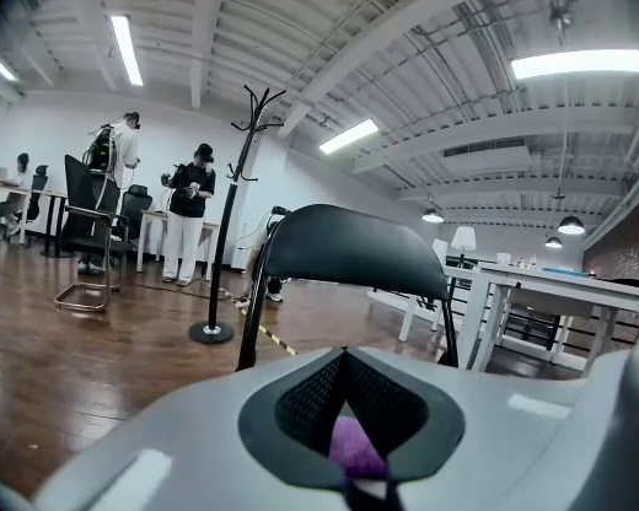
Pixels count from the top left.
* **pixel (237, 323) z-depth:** 1.34 m
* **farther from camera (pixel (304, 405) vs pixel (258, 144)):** Pixel (258, 144)
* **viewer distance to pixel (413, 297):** 1.48 m
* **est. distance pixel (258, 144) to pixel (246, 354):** 3.64 m
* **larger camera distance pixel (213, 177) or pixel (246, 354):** Pixel (213, 177)
